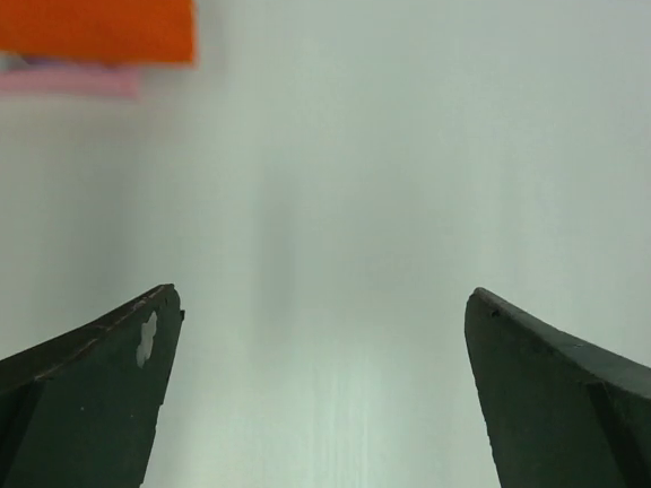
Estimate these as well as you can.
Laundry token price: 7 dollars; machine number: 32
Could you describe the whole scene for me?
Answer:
A pale, smooth surface with soft shadows and a faint glow fills most of the view. Two dark gripper fingers reach in from the lower left and lower right, and the left one has a light worn patch. Something bright orange sits in the upper left corner, with something pink just below it.
Please tell me the depth of the point at (x=12, y=11) as seen from the camera. I need it in cm. Reply in plain English.
Answer:
I'd estimate 27.5 cm.
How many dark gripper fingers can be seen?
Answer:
Two
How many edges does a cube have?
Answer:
12 edges
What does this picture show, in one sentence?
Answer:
It shows a gripper's view of a mostly bare, pale surface, with blurry orange and pink items in one corner.
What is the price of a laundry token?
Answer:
7 dollars
